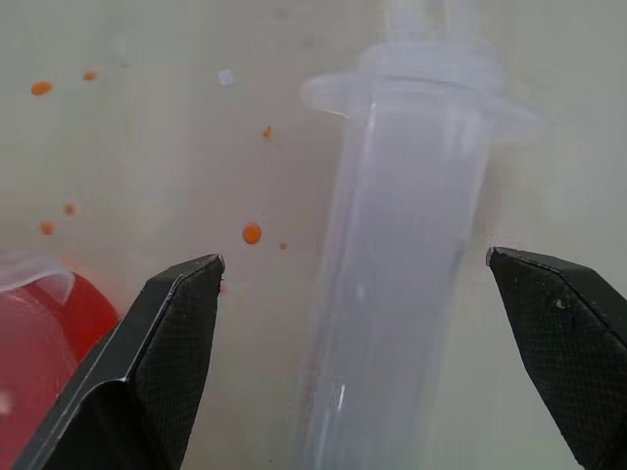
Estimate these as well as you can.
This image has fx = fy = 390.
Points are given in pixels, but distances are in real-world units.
The Euclidean distance from the point at (103, 340) to the point at (576, 336) measures 0.084 meters.
The point at (71, 212) is at a depth of 0.131 meters.
Measured from the camera, the point at (576, 336) is 0.071 meters away.
